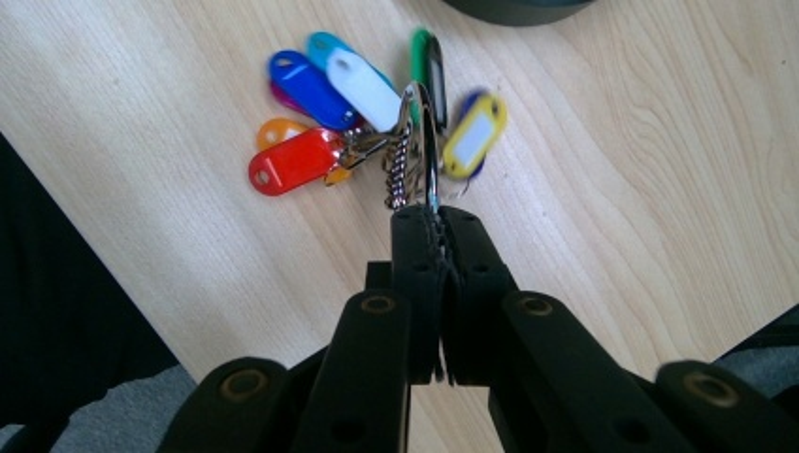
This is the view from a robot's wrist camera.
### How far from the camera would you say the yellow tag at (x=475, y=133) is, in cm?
21.3 centimetres.

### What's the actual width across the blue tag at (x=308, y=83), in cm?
1.7 centimetres.

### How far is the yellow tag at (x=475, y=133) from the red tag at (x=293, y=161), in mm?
94 millimetres.

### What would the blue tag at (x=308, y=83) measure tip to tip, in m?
0.048 metres.

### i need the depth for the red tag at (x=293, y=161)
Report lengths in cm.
19.2 centimetres.

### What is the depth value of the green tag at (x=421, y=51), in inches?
7.8 inches.

